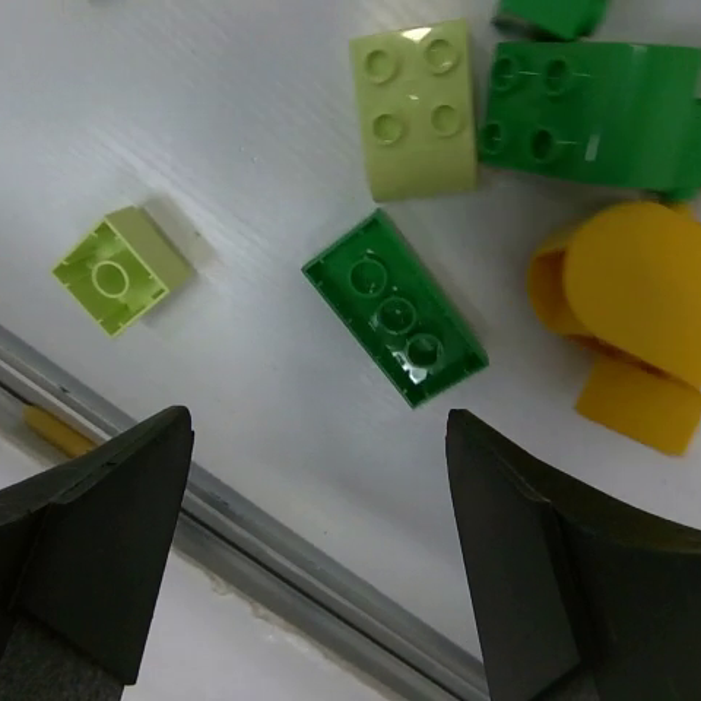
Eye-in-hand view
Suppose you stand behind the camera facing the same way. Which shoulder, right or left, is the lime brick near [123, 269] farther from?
right

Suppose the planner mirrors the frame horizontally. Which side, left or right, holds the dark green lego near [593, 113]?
left

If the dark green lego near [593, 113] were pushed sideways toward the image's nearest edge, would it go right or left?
right

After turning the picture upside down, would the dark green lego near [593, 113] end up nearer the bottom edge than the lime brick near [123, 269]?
yes

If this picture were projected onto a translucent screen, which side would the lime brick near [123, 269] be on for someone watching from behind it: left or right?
right

